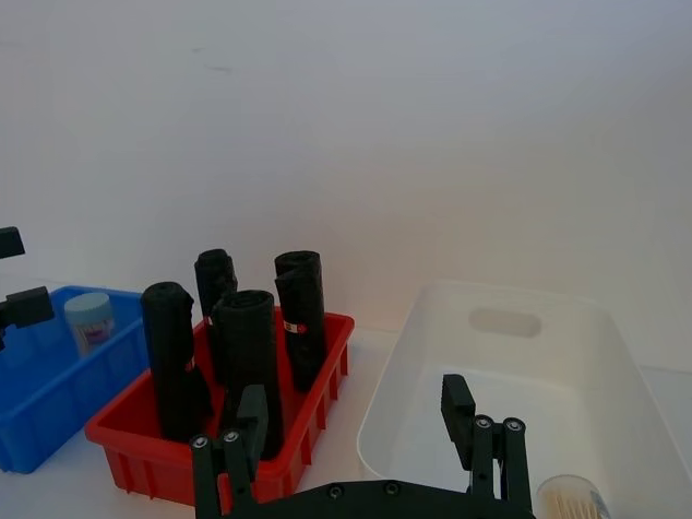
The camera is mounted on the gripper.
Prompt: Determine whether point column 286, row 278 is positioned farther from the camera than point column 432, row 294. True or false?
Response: false

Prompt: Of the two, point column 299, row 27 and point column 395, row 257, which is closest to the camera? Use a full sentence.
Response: Of the two, point column 299, row 27 and point column 395, row 257, the one nearest the camera is point column 299, row 27.

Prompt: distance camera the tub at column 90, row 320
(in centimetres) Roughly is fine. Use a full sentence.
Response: The camera's distance to the tub at column 90, row 320 comes out to 52 cm.

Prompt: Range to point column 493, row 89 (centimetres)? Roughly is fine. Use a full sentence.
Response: Along the camera's viewing axis, point column 493, row 89 is 47 cm out.

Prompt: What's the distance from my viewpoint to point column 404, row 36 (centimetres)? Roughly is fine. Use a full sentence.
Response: Point column 404, row 36 has a depth from the camera of 47 cm.

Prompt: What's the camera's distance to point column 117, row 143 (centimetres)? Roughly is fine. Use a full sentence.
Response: The range from the camera to point column 117, row 143 is 62 cm.

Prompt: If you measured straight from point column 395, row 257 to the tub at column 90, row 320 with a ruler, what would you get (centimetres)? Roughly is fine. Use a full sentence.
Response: The direct distance between point column 395, row 257 and the tub at column 90, row 320 works out to 39 cm.

